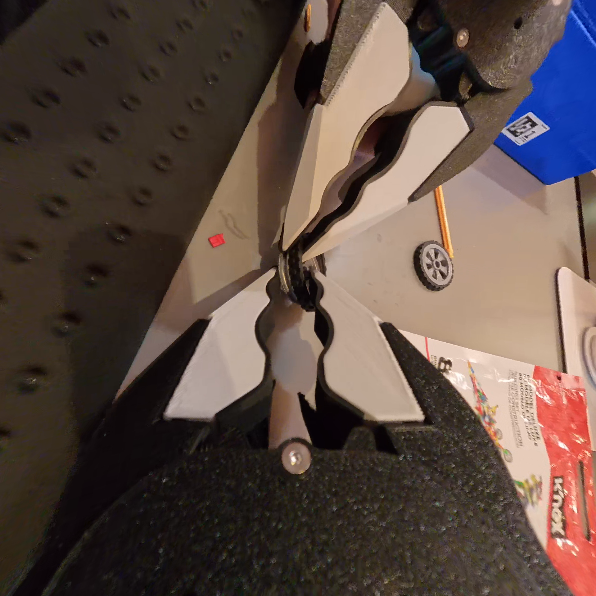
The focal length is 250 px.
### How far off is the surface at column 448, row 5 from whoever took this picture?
9.6 centimeters

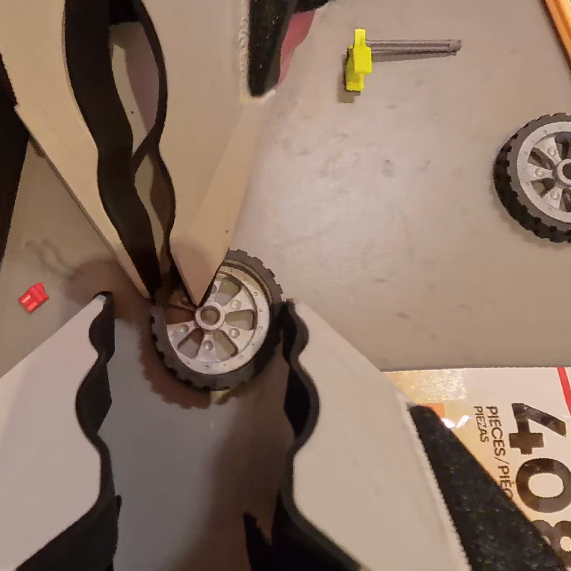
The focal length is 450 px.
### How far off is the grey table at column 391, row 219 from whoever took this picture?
17.8 centimeters

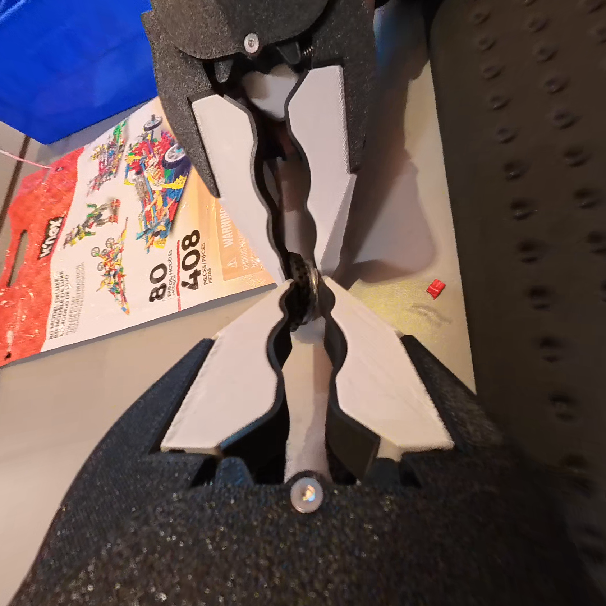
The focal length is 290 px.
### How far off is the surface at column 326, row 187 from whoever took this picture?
13.7 centimeters

